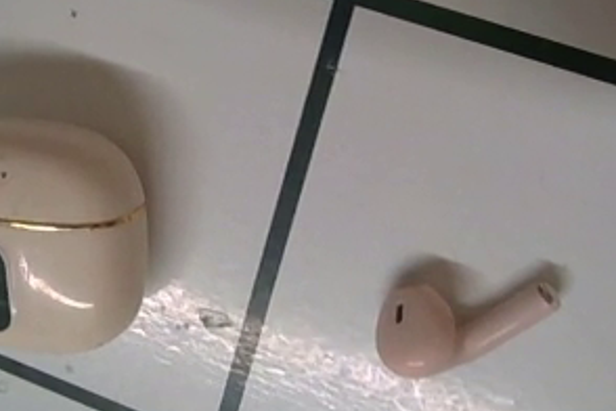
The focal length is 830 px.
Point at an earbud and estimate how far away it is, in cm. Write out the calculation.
Location: (422, 340)
Edges: (377, 332), (528, 327)
Apparent span = √((528 - 377)² + (332 - 327)²) = 151 px
Physical span ≈ 2.7 cm
Depth = focal length · physical span / apparent span = 830 · 2.7 / 151 = 14.8 cm
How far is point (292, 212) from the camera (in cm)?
15.6
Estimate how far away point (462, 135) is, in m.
0.144
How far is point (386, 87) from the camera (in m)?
0.145
